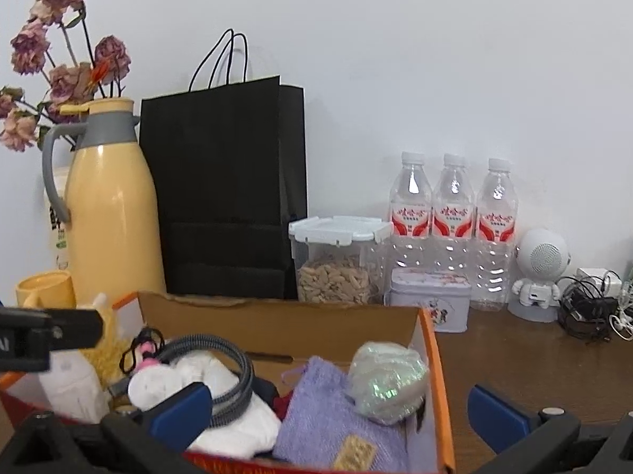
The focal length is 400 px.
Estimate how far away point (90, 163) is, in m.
0.406
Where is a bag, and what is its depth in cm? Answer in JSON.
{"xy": [224, 151], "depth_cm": 50.8}
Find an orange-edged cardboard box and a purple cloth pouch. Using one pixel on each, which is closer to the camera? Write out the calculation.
Orange-edged cardboard box: pixel (280, 335), depth ≈ 41.5 cm
Purple cloth pouch: pixel (321, 418), depth ≈ 26.7 cm
Depths: 26.7 < 41.5
Answer: purple cloth pouch
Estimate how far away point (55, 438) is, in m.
0.064
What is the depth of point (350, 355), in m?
0.412
